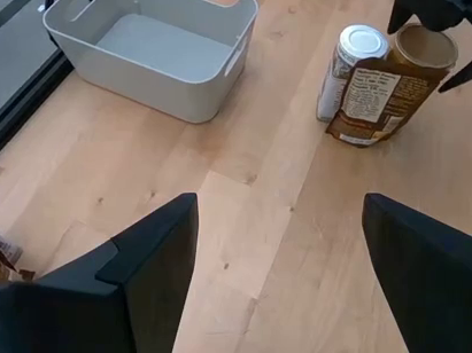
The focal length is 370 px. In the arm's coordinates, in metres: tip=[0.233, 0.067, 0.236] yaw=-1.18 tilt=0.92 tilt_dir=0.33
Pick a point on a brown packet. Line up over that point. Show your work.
Brown packet: pixel (388, 87)
Going straight down, the gripper lands at: (238, 328)
Error right in the image ≈ 0.129 m
Error up in the image ≈ 0.185 m
Image right, in the arm's axes = (cos(yaw), sin(yaw)) = (cos(-1.18), sin(-1.18)) = (0.381, -0.925)
Image up, in the arm's axes = (-sin(yaw), cos(yaw)) = (0.925, 0.381)
Move = error right * image right + error up * image up = 0.129 * (0.381, -0.925) + 0.185 * (0.925, 0.381) = (0.220, -0.049) m
New position = tip + move = (0.233, 0.067) + (0.220, -0.049) = (0.453, 0.018) m
Length of the move = sqrt(0.220^2 + (-0.049)^2) = 0.225 m
Lined up already (within 0.02 m)? 0.225 >= 0.02, so no
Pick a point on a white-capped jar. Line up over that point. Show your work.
White-capped jar: pixel (363, 42)
Going straight down, the gripper lands at: (238, 328)
Error right in the image ≈ 0.107 m
Error up in the image ≈ 0.223 m
Image right, in the arm's axes = (cos(yaw), sin(yaw)) = (cos(-1.18), sin(-1.18)) = (0.381, -0.925)
Image up, in the arm's axes = (-sin(yaw), cos(yaw)) = (0.925, 0.381)
Move = error right * image right + error up * image up = 0.107 * (0.381, -0.925) + 0.223 * (0.925, 0.381) = (0.247, -0.014) m
New position = tip + move = (0.233, 0.067) + (0.247, -0.014) = (0.480, 0.053) m
Length of the move = sqrt(0.247^2 + (-0.014)^2) = 0.247 m
Lined up already (within 0.02 m)? 0.247 >= 0.02, so no
